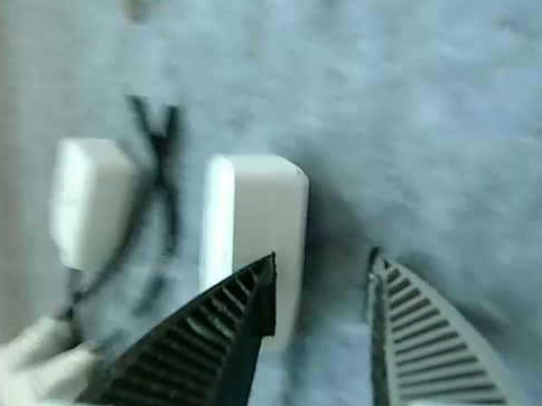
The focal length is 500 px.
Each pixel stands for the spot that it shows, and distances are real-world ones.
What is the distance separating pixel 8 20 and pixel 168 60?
0.155 meters

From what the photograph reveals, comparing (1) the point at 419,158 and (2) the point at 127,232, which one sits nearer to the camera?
(1) the point at 419,158

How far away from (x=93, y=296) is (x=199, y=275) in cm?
8.9

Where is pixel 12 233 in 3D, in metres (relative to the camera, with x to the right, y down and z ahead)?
(-0.148, 0.017, 0.299)

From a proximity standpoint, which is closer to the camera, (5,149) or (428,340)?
(428,340)

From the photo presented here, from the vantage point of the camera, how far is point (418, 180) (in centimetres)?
11.0

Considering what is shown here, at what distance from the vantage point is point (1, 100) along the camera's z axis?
11.52 inches

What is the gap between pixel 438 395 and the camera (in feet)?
0.266

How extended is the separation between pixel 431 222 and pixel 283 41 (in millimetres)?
62

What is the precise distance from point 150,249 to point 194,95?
0.064 metres

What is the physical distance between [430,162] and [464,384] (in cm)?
4.6

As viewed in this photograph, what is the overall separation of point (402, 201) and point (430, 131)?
0.67 inches

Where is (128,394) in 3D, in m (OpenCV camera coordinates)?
(-0.023, 0.031, 0.085)

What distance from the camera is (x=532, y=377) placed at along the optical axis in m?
0.096

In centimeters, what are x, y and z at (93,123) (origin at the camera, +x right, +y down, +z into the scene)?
(-7.4, -3.3, 21.6)

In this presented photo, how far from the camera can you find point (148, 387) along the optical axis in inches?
3.45

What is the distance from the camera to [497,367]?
84mm

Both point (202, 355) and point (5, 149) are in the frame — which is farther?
point (5, 149)

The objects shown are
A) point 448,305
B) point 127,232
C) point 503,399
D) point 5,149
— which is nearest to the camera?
point 503,399

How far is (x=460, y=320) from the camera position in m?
0.095

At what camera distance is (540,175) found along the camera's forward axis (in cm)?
9.2

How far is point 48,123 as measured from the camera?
249 mm

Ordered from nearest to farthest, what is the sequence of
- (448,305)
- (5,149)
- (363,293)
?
1. (448,305)
2. (363,293)
3. (5,149)
